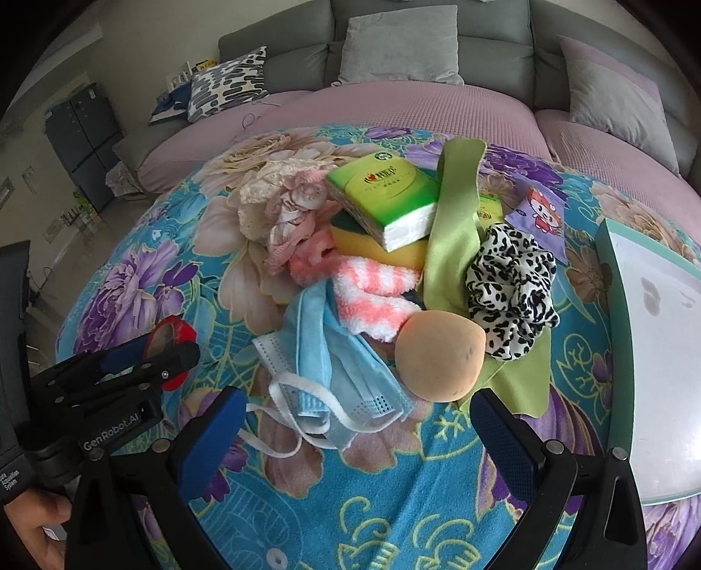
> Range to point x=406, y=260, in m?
Close to 0.158 m.
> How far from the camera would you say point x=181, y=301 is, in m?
It's 0.213 m away.
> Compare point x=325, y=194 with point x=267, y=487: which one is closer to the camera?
I'd say point x=267, y=487.
